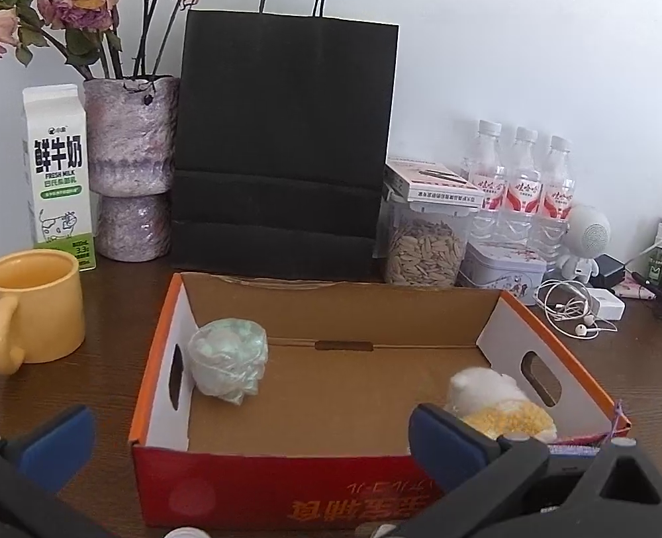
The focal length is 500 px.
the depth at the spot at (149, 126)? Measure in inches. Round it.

22 in

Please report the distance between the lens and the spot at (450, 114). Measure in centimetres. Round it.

68 cm

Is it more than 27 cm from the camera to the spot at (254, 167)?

Yes

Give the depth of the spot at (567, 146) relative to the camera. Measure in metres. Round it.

0.67 m

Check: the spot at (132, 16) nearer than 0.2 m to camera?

No

